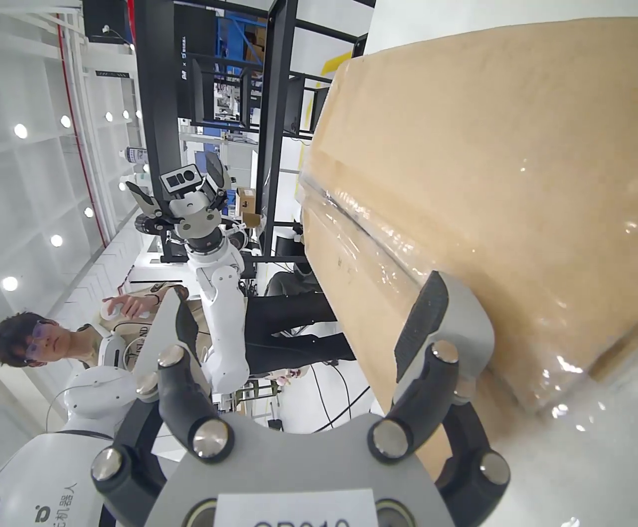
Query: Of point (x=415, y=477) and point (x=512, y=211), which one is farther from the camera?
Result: My answer is point (x=512, y=211).
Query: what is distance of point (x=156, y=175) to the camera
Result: Around 625 mm.
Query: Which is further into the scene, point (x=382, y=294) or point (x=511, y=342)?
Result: Point (x=382, y=294) is the farther one.
